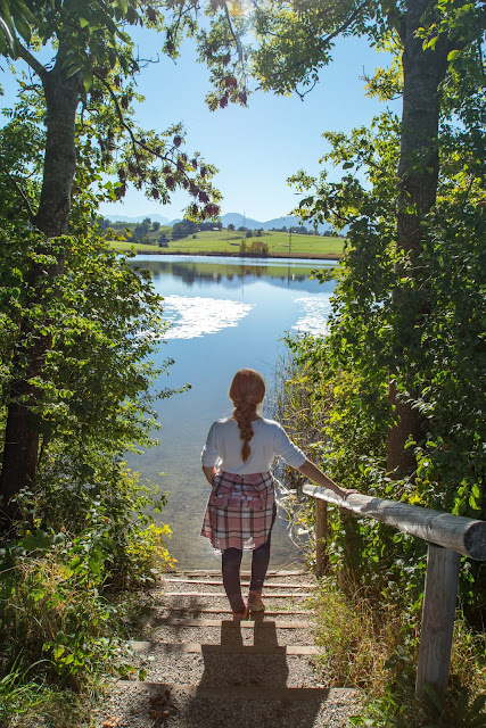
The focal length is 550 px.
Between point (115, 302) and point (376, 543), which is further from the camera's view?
point (115, 302)

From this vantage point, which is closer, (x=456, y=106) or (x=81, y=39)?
(x=81, y=39)

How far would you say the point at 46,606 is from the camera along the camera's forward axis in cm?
267

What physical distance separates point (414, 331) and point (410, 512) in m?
1.16

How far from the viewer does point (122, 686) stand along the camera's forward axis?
102 inches

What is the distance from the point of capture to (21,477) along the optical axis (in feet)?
14.0

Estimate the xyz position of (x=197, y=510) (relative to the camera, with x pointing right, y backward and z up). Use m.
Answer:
(-0.71, -8.59, -2.27)

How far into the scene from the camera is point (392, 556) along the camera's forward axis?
12.2 feet

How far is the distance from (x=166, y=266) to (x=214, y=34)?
6430 centimetres

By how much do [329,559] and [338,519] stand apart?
384mm

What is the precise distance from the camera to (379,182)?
4.00 meters

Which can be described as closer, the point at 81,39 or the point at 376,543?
the point at 81,39

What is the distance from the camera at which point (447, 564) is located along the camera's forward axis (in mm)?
2234

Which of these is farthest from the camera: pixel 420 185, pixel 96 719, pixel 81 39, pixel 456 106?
pixel 420 185

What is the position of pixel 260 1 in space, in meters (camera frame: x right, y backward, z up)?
(0.19, -6.13, 4.02)

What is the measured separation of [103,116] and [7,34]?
521 cm

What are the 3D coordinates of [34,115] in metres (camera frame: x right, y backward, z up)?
(-1.98, -5.25, 2.36)

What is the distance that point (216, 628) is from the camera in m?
3.72

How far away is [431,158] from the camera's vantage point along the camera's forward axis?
4.13 m

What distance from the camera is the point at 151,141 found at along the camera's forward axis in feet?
23.9

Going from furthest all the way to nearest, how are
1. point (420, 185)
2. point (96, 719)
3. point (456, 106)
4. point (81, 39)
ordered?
point (420, 185)
point (456, 106)
point (81, 39)
point (96, 719)

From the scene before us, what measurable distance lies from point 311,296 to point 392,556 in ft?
113

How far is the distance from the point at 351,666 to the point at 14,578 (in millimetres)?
1791
